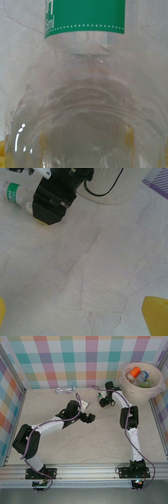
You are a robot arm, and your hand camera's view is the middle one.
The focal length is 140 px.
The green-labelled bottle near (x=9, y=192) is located 274mm from the end effector's fingertips.
